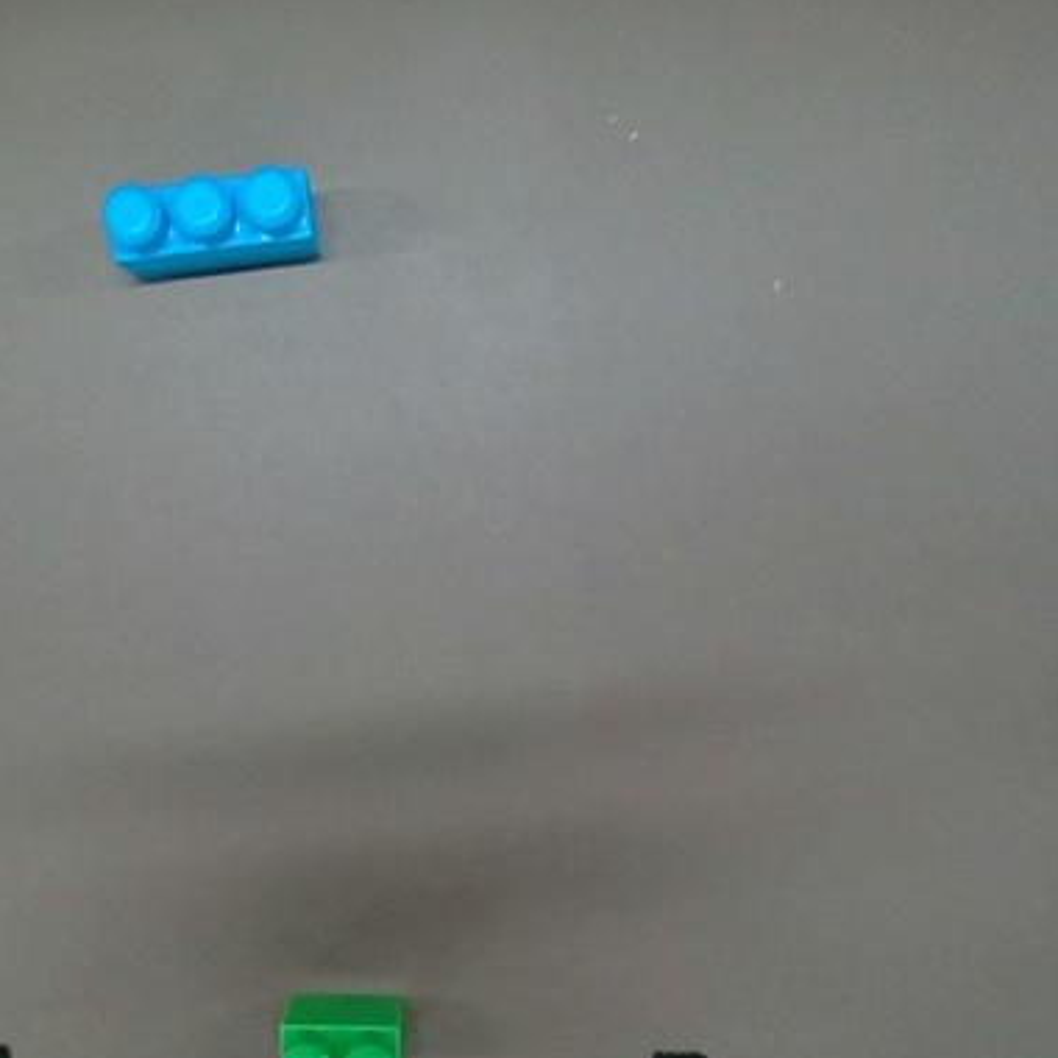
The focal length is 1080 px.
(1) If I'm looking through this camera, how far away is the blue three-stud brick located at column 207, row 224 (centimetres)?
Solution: 47.6
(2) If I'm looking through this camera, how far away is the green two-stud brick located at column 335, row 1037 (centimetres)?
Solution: 56.1
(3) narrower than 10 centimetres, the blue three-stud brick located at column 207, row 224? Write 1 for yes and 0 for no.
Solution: 1
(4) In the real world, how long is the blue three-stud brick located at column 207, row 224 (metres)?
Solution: 0.092
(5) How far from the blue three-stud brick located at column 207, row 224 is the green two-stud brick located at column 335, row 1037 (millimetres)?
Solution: 401
